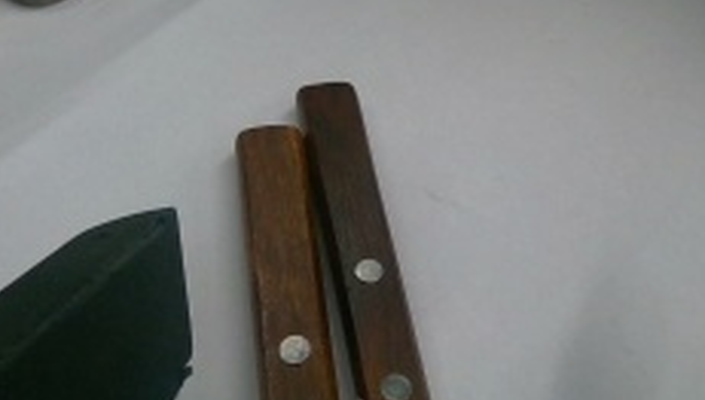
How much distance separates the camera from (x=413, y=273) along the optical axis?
0.501ft

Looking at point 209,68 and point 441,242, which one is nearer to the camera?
point 441,242

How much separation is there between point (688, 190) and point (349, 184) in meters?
0.094

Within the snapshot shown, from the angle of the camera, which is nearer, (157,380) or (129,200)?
(157,380)

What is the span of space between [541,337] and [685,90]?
0.108m

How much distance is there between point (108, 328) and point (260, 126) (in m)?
0.111

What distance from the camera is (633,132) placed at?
18.6 centimetres

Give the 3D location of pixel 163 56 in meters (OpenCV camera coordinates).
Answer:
(-0.053, -0.041, 0.197)

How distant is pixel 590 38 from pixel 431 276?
11.3cm

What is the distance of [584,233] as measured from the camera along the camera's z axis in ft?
0.530

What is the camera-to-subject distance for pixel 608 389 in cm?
13.5

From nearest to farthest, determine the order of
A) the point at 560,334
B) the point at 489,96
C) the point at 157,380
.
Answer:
the point at 157,380, the point at 560,334, the point at 489,96

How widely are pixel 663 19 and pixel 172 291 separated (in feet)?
0.674

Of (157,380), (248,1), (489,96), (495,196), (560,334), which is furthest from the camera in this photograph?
(248,1)

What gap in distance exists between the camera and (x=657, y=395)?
0.135 metres

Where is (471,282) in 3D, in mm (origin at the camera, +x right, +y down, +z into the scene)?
(28, 19, 152)

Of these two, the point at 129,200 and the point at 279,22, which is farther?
the point at 279,22

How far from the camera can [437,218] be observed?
16.3cm

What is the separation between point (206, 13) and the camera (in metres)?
0.210

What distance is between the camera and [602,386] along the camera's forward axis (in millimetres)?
136

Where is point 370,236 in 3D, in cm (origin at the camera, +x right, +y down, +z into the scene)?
(0.5, 0.8, 14.7)

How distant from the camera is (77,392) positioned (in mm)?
70
